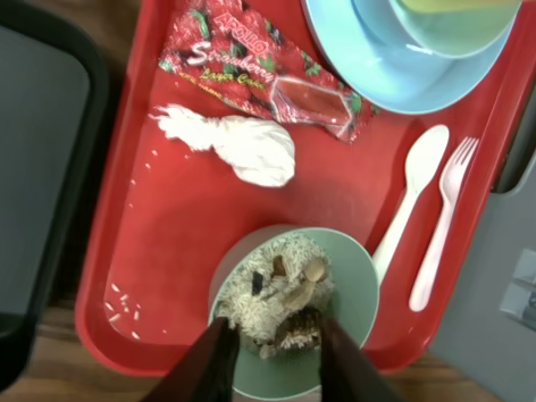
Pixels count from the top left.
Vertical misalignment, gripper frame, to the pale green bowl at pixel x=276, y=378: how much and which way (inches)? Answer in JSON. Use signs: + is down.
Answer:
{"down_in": 5.8}
